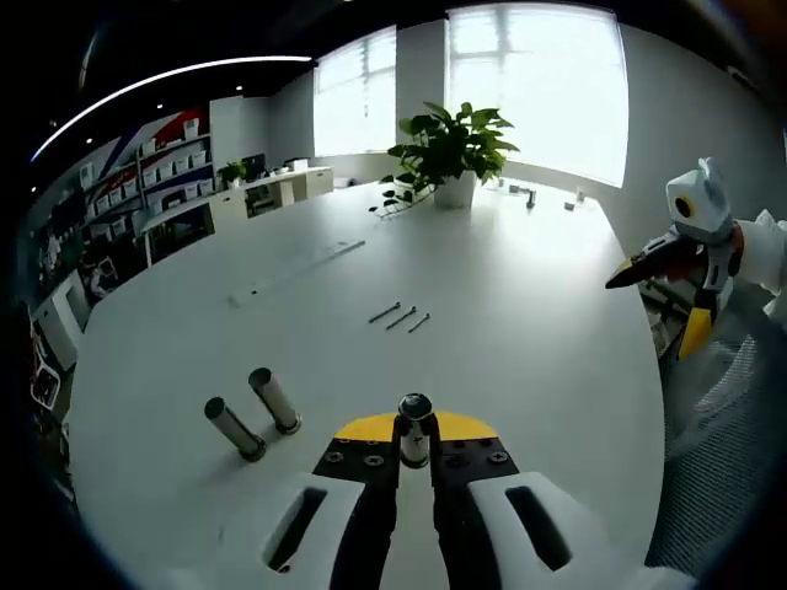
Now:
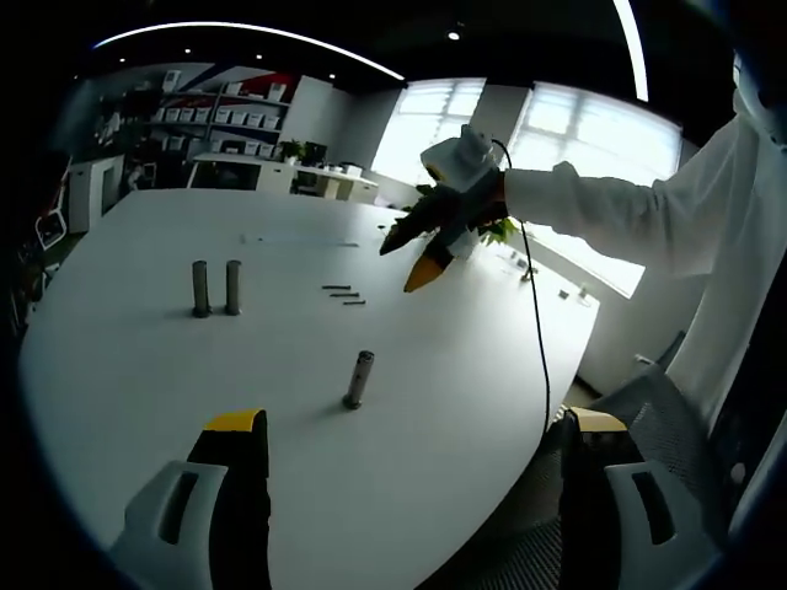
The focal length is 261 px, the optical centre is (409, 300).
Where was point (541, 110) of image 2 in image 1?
[464, 34]
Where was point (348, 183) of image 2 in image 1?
[300, 178]
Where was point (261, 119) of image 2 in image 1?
[188, 161]
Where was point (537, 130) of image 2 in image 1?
[469, 55]
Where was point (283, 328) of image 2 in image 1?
[368, 414]
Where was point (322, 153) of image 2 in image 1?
[262, 161]
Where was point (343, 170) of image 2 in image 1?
[289, 168]
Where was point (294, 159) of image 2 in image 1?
[237, 180]
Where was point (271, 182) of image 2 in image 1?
[225, 213]
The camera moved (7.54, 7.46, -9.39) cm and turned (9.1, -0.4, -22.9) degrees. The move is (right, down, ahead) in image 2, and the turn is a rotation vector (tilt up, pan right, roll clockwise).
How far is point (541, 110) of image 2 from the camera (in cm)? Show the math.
Match in image 1: (464, 34)
Lens distortion: too large to triangulate
Depth by eye ≈ 199.8 cm
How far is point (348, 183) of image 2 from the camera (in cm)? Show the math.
Match in image 1: (300, 178)
Lens distortion: too large to triangulate
Depth by eye ≈ 317.1 cm
